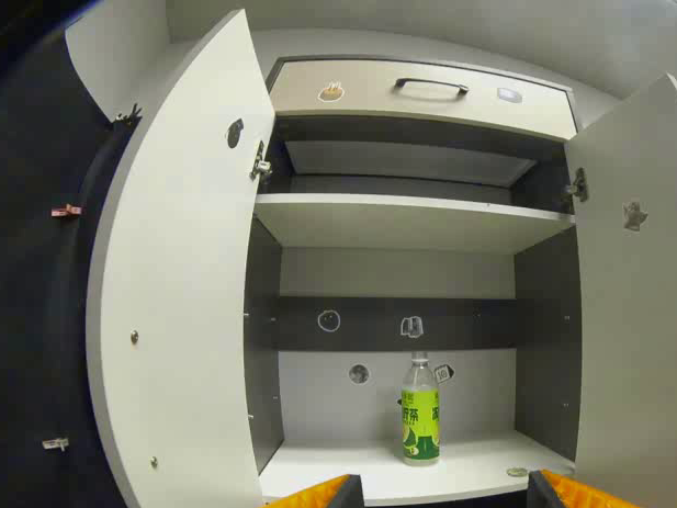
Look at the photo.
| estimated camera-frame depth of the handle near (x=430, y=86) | 0.51 m |
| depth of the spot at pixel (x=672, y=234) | 0.25 m |
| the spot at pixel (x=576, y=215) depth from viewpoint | 0.44 m |
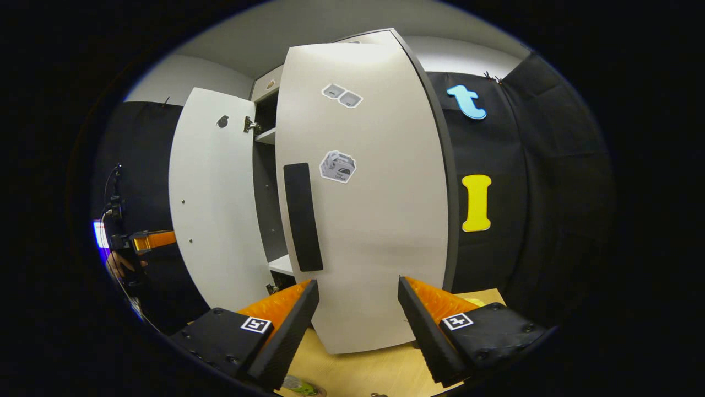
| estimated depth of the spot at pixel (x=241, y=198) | 0.40 m |
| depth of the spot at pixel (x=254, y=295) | 0.37 m |
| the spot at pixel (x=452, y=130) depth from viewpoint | 0.71 m |
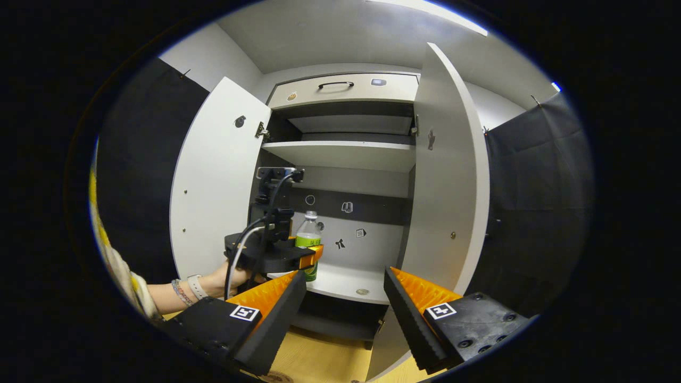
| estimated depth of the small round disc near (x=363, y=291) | 0.41 m |
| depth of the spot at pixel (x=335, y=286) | 0.42 m |
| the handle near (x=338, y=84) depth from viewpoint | 0.43 m |
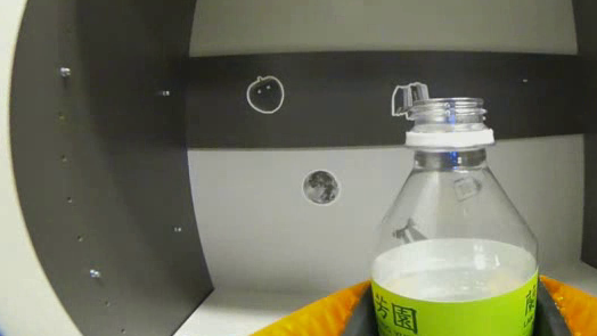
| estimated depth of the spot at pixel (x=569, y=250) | 0.38 m |
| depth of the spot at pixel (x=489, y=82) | 0.36 m |
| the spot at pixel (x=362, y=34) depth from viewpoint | 0.39 m |
